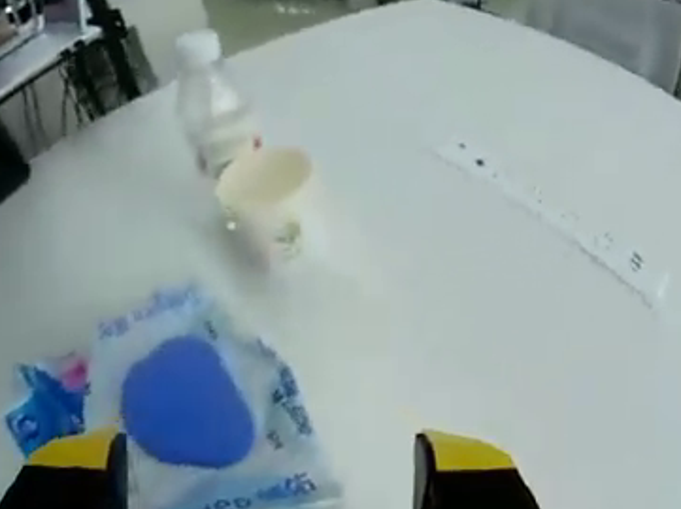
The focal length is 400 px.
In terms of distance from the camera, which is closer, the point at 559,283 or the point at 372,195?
the point at 559,283

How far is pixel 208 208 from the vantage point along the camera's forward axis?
15.05 inches

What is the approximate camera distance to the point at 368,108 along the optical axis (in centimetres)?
49.3

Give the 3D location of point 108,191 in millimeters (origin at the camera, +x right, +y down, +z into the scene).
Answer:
(-275, -78, 415)

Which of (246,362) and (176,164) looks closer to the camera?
(246,362)

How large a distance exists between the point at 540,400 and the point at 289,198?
22.7 centimetres

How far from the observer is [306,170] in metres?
0.280

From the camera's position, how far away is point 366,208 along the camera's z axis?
0.370 metres

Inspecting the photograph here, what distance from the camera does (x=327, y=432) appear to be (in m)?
0.237

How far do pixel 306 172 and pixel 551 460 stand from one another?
26.4 cm

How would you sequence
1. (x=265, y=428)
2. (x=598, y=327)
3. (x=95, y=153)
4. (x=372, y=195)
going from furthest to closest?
(x=95, y=153), (x=372, y=195), (x=598, y=327), (x=265, y=428)

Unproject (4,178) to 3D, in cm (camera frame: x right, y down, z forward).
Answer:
(-49.8, -12.1, 43.5)

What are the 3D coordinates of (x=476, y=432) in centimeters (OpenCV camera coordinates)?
(9.3, 11.4, 23.2)

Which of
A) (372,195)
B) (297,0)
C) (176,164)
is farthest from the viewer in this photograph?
(297,0)

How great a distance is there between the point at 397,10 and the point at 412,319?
0.822 m

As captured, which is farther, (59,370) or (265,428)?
(59,370)

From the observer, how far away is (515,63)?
1.967ft

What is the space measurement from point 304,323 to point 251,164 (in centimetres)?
12.6

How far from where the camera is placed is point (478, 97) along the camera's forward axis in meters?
0.510

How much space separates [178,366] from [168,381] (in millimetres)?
14

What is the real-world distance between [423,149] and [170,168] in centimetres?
29.3

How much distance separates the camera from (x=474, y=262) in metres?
0.323

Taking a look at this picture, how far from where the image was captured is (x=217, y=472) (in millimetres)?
176
